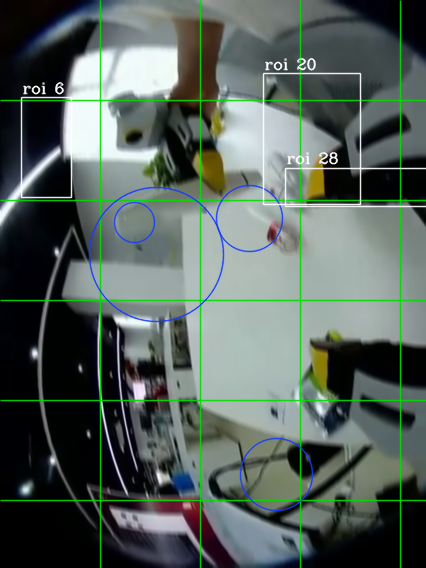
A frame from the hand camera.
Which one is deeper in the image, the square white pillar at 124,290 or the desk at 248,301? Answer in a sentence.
Measured from the camera, the farther of the desk at 248,301 and the square white pillar at 124,290 is the square white pillar.
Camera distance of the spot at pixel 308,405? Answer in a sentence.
The picture puts the spot at pixel 308,405 at a depth of 0.24 m.
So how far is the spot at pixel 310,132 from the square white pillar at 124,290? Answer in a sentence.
distance from the spot at pixel 310,132 to the square white pillar at 124,290 is roughly 2.94 m
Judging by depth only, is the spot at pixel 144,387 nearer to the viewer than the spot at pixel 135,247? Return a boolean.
False
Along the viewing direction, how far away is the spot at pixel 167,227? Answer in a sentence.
From the viewpoint of this photo, the spot at pixel 167,227 is 3.14 m away.
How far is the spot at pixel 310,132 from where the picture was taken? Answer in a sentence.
The spot at pixel 310,132 has a depth from the camera of 0.26 m.
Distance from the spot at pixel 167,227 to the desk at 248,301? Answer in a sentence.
The actual distance between the desk at 248,301 and the spot at pixel 167,227 is close to 3.03 m.
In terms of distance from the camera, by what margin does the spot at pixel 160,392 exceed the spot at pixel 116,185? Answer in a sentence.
Relative to the spot at pixel 116,185, the spot at pixel 160,392 is further back by 1.16 m.
